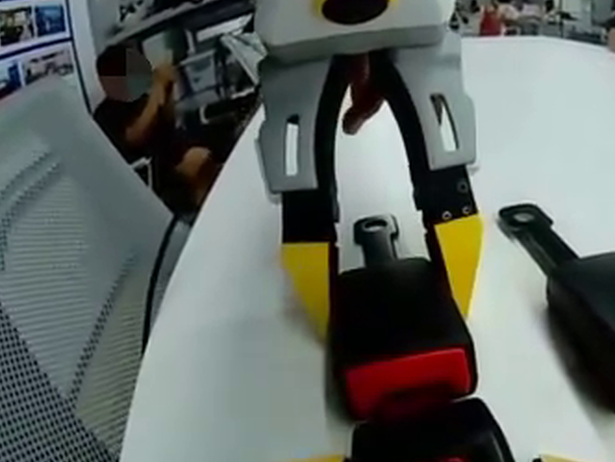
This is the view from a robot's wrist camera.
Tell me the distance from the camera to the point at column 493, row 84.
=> ~59.0 centimeters
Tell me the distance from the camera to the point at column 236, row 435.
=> ~14.9 centimeters
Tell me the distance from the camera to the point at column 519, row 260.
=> ~19.1 centimeters
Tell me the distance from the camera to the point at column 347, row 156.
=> ~40.4 centimeters
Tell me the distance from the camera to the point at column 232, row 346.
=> ~20.0 centimeters
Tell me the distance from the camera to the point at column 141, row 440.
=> ~16.0 centimeters
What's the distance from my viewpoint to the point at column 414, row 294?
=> ~15.1 centimeters
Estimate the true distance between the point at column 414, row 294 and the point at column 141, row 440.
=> ~14.8 centimeters
